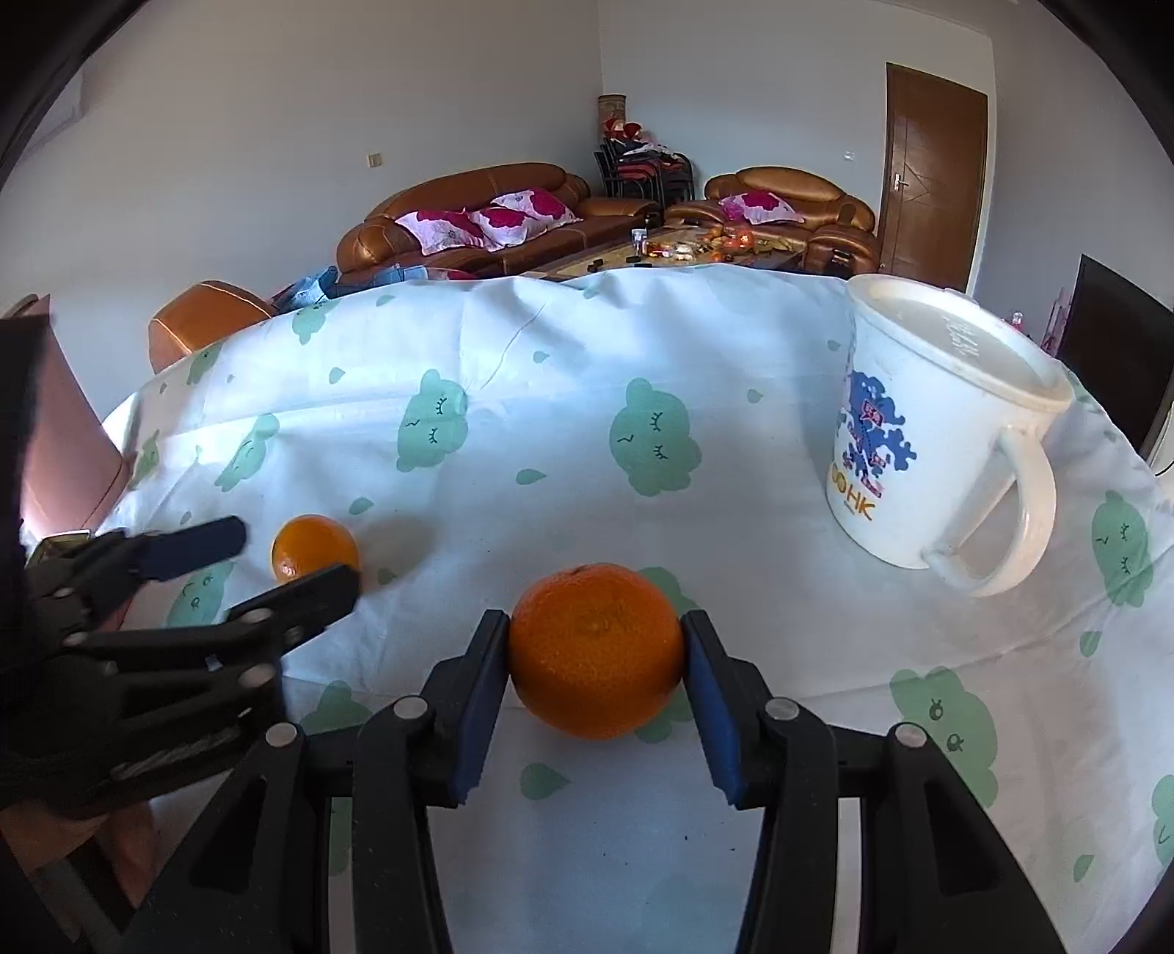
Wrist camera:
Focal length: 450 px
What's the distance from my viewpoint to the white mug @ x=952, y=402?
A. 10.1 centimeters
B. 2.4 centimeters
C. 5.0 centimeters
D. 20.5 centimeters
A
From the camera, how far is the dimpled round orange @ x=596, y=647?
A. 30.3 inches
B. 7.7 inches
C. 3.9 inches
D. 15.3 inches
C
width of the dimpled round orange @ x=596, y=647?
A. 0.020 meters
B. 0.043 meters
B
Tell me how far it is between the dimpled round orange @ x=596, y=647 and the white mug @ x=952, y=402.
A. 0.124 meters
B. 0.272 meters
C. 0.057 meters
A
